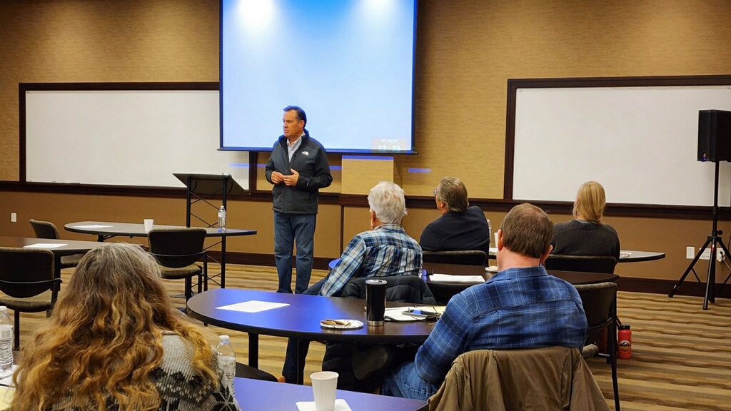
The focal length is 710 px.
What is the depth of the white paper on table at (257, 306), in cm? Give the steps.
Opposite edges: (219, 306), (287, 306)
Real span ~ 29.3 cm
Apparent span = 287 - 219 = 68 px
Distance from the camera = focal length * real span / apparent span = 710 * 29.3 / 68 = 305.9 cm
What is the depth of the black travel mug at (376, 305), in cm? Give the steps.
Opposite edges: (376, 279), (376, 326)
Real span ~ 18.2 cm
Apparent span = 326 - 279 = 47 px
Distance from the camera = focal length * real span / apparent span = 710 * 18.2 / 47 = 274.9 cm
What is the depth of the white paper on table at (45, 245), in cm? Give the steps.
Opposite edges: (25, 245), (64, 246)
Real span ~ 28.6 cm
Apparent span = sqrt((64 - 25)**2 + (246 - 245)**2) = 39 px
Distance from the camera = focal length * real span / apparent span = 710 * 28.6 / 39 = 520.7 cm
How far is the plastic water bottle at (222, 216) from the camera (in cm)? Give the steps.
Opposite edges: (221, 205), (221, 231)
Real span ~ 24.9 cm
Apparent span = 231 - 205 = 26 px
Distance from the camera = focal length * real span / apparent span = 710 * 24.9 / 26 = 680.0 cm
